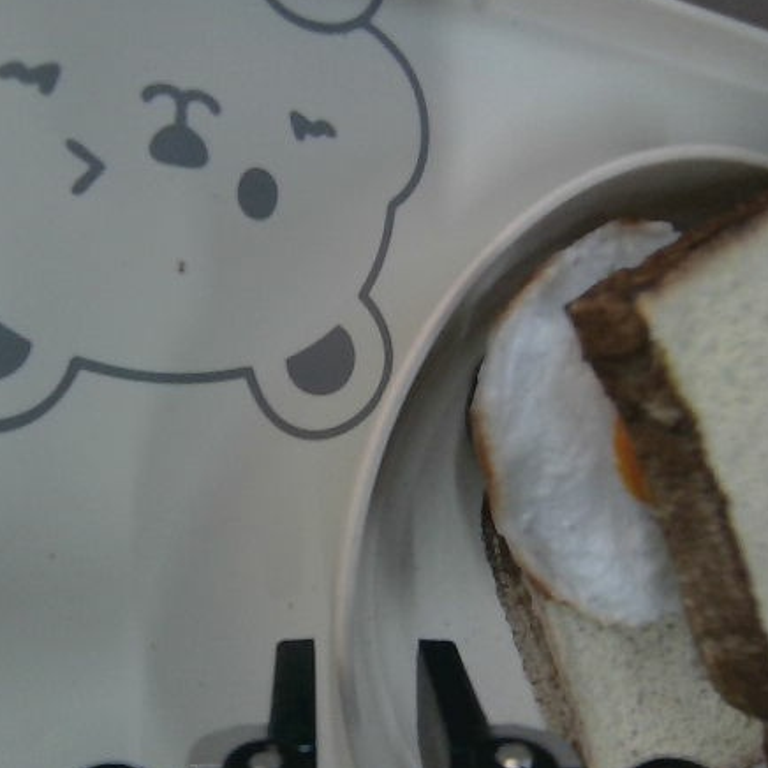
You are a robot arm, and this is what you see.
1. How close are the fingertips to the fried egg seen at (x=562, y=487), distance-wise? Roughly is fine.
about 7 cm
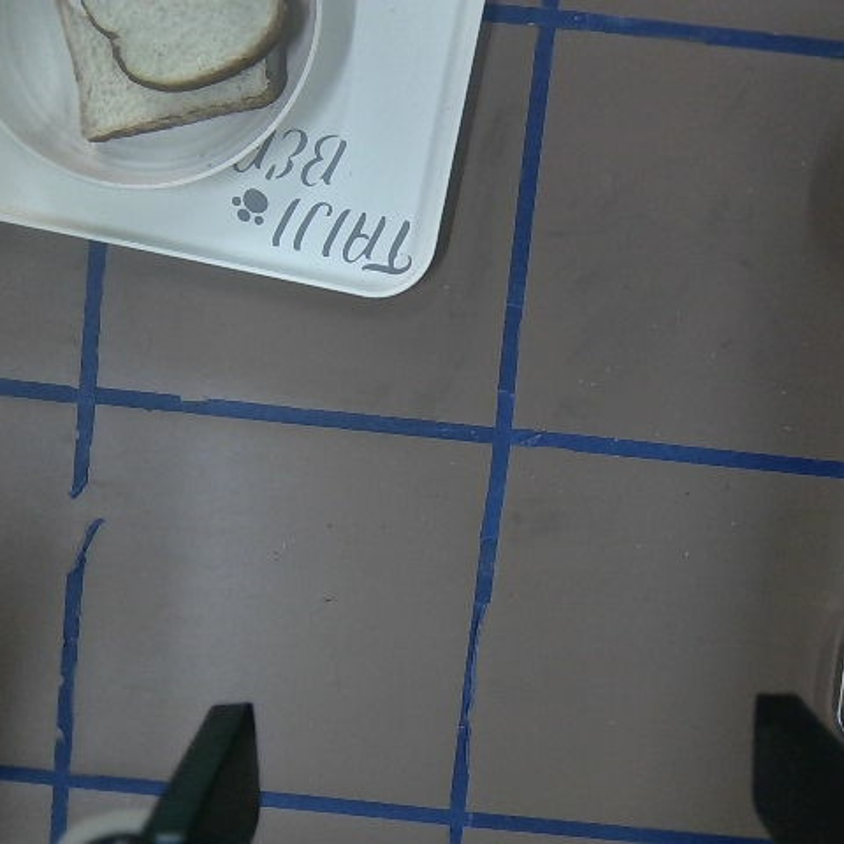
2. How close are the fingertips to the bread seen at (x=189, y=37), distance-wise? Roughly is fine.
about 41 cm
